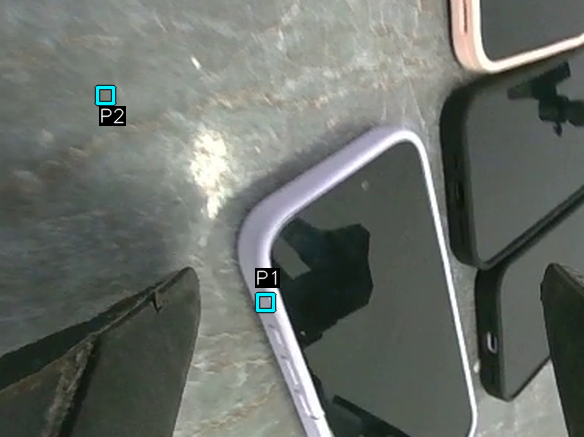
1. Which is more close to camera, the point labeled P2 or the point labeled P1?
point labeled P2
